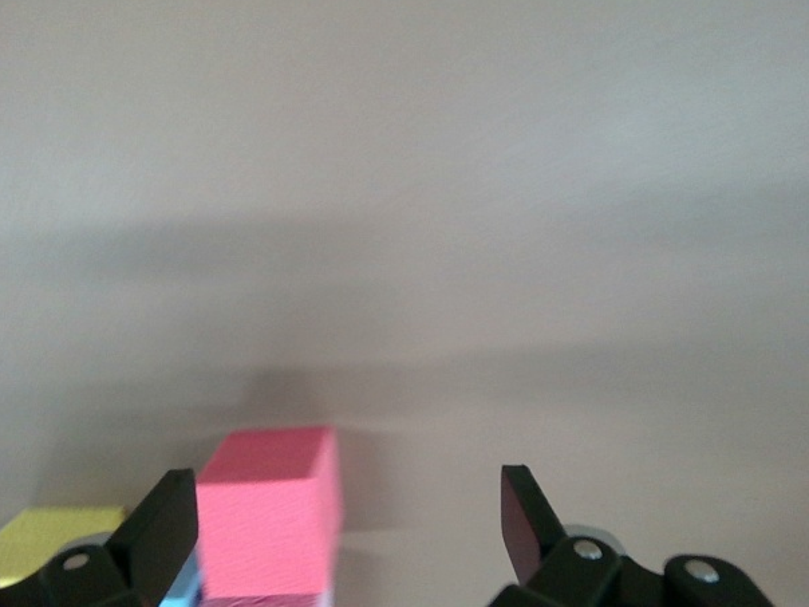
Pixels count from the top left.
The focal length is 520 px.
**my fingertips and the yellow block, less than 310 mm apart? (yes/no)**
yes

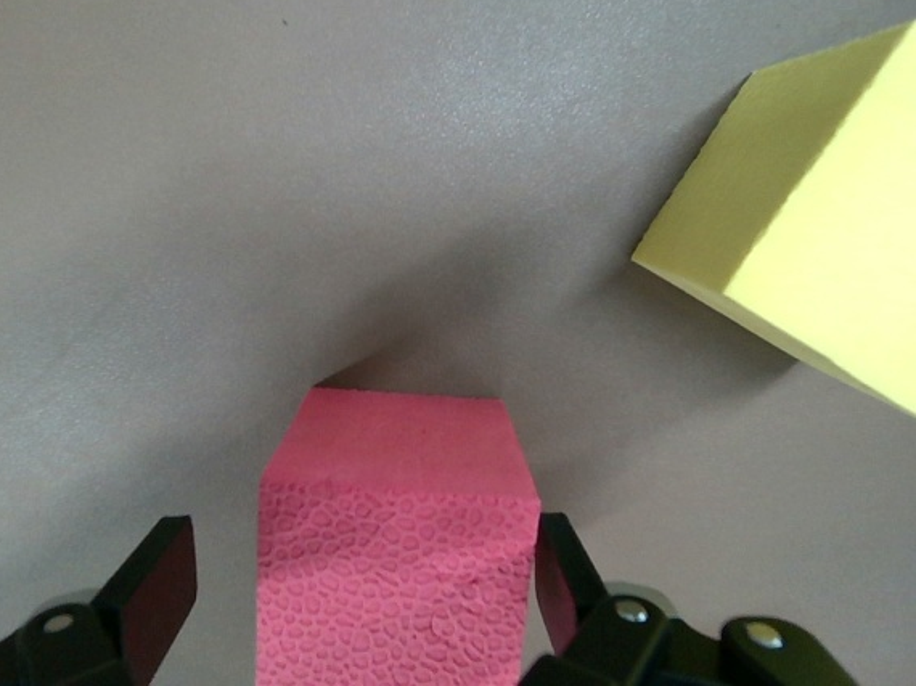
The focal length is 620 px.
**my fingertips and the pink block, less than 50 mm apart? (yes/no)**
yes

